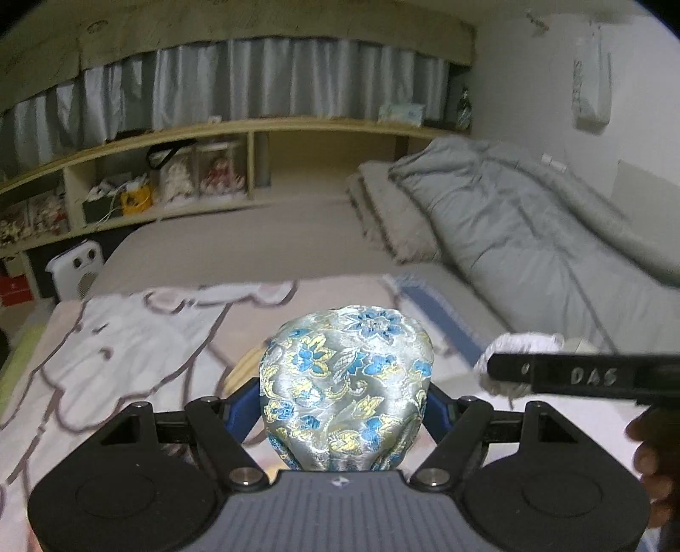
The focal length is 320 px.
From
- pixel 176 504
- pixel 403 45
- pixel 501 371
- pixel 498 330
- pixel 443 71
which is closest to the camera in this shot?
pixel 176 504

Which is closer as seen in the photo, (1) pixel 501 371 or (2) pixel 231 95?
(1) pixel 501 371

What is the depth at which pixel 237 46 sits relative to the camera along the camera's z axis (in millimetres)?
896

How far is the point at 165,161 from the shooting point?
2.886 feet

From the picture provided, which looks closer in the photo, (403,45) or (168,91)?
(168,91)

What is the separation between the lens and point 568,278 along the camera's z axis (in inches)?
19.46

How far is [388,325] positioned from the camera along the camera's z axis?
0.144 metres

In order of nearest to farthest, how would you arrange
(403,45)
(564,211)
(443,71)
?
1. (564,211)
2. (403,45)
3. (443,71)

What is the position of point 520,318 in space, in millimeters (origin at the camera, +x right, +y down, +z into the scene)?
(336, 17, 523)

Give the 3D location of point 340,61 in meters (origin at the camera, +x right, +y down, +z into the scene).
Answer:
(0.003, -1.037, 1.026)

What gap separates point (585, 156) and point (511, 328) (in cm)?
78.8

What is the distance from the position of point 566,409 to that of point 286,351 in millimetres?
433

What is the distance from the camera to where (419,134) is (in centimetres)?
101.2

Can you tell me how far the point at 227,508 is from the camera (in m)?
0.049

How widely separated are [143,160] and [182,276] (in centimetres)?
78.1

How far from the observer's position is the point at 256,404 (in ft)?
0.416

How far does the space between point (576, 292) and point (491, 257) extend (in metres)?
0.203

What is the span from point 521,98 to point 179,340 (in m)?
1.435

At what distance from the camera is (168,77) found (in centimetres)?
87.7

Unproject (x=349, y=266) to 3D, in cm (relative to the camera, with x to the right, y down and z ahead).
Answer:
(2.4, -10.3, 74.8)

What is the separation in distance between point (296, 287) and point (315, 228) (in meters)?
0.371

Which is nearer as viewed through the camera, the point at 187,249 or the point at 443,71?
the point at 187,249

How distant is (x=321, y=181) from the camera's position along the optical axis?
1.261 meters
